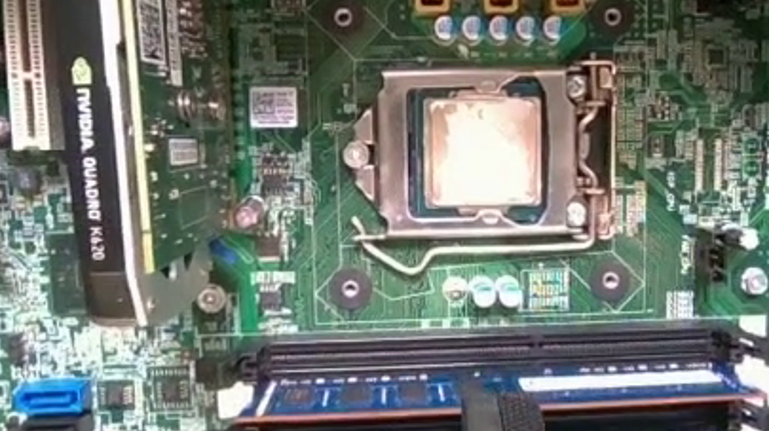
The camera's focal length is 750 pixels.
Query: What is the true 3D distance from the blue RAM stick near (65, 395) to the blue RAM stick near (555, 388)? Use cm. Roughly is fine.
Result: About 13 cm
